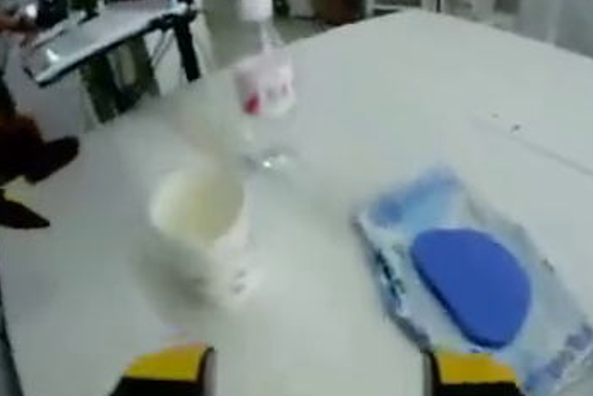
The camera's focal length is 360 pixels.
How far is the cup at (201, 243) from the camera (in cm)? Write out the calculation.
Actual size ≈ 9.5 cm
Edges: (193, 169), (208, 300)
Size in pixels = sqrt((208 - 193)^2 + (300 - 169)^2) = 132 px
Distance = focal length * actual size / size in pixels = 360 * 9.5 / 132 = 25.9 cm
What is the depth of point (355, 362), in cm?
21.3
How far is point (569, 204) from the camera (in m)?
0.301
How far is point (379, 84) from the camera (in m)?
0.538
